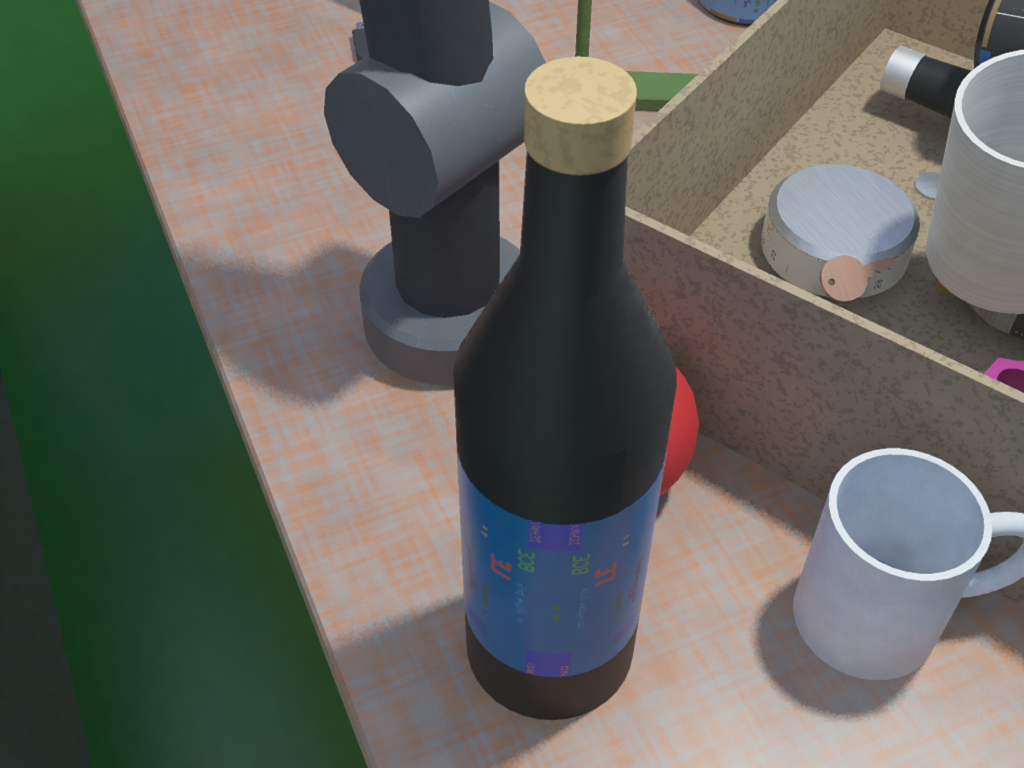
Teleop here, how wide is the bottle at x=562, y=416 so I can set the jaws? No need to be exact. Something like 7 centimetres.
Checking: how far is the bottle at x=562, y=416 from the mug at x=903, y=533? No need to be exact. It's about 25 centimetres.
